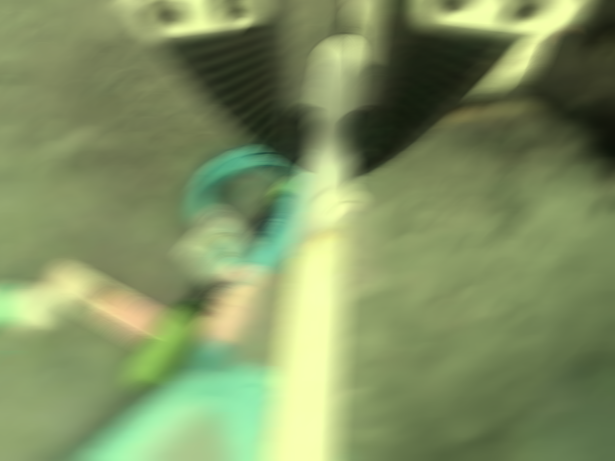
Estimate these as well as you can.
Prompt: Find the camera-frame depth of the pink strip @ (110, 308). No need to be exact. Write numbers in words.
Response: twenty-one centimetres

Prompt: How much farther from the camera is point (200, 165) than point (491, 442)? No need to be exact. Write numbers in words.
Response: four centimetres

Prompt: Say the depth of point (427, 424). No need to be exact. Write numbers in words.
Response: twenty centimetres

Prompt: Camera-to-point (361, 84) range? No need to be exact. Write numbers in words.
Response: twenty-four centimetres

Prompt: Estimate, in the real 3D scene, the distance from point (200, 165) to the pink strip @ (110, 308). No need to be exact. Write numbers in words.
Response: nine centimetres

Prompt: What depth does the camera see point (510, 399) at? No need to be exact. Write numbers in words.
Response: twenty centimetres

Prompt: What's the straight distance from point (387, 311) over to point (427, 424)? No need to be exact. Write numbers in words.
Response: five centimetres

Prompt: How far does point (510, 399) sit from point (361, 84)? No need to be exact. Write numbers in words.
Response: seventeen centimetres

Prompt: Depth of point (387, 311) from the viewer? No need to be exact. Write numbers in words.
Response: twenty-one centimetres

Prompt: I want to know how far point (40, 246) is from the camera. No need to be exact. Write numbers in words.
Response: twenty-four centimetres

